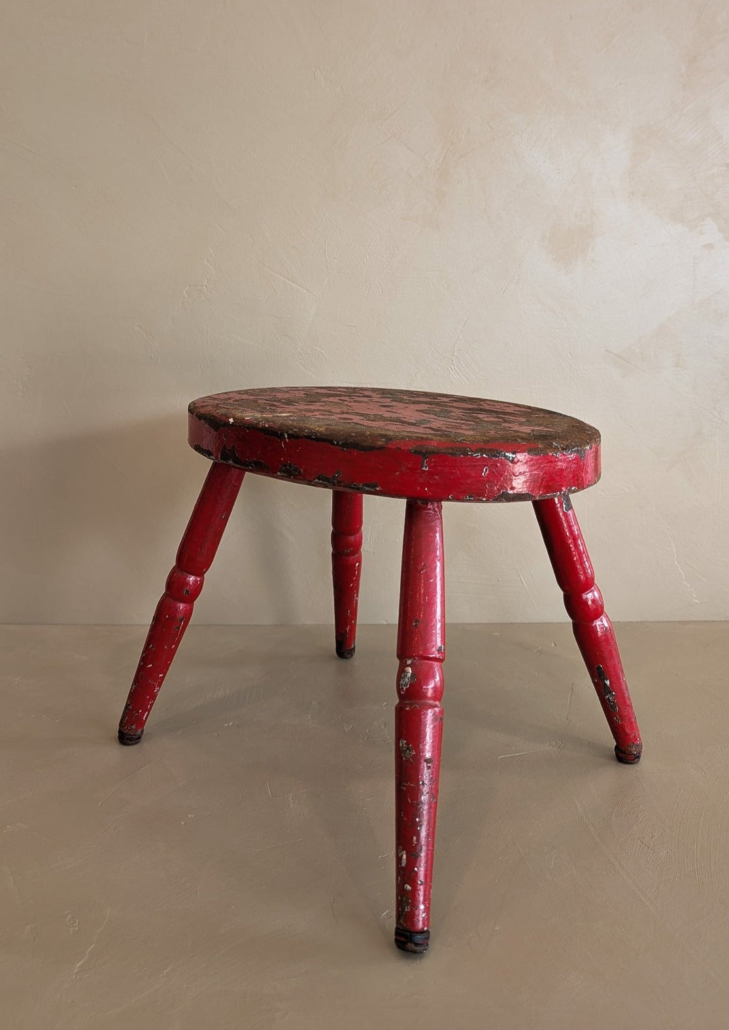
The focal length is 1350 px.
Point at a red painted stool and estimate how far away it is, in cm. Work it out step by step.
Location: (423, 478)
Edge pixels: (312, 387), (427, 943)
Apparent size = √((427 − 312)² + (943 − 387)²) = 568 px
Actual size ≈ 40.0 cm
Depth = focal length × actual size ÷ apparent size = 1350 × 40.0 ÷ 568 = 95.1 cm
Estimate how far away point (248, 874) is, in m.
0.956
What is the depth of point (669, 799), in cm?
108.0
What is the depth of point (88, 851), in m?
0.967
